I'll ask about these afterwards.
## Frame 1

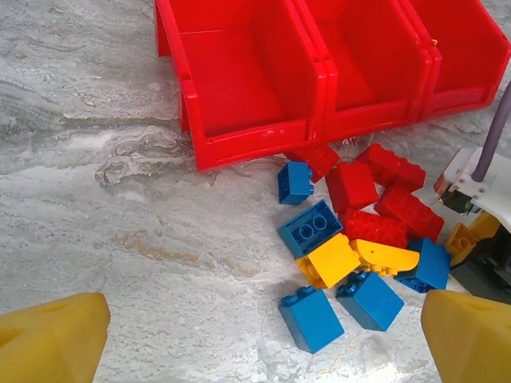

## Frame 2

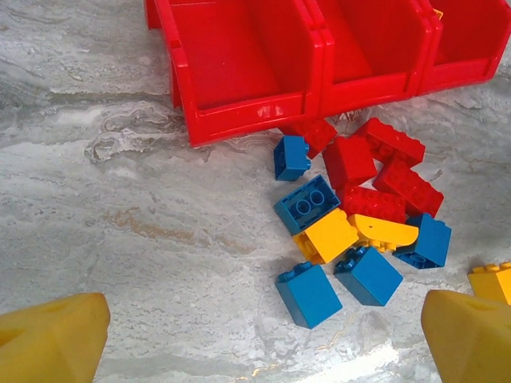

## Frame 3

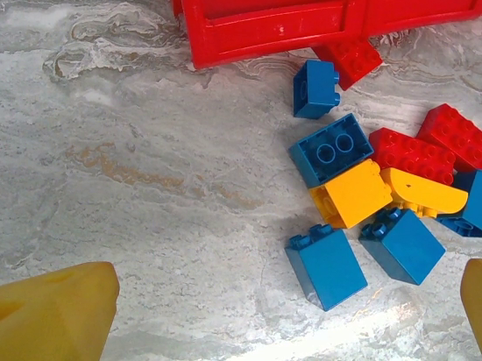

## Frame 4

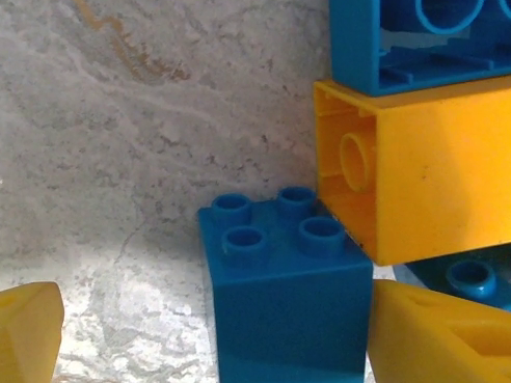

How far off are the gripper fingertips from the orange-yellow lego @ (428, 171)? approx. 5.4 cm
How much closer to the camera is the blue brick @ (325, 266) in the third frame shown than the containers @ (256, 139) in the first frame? 6.6 cm
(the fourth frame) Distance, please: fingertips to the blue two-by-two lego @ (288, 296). approx. 2.2 cm
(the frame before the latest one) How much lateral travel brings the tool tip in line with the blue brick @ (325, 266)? 2.3 cm right
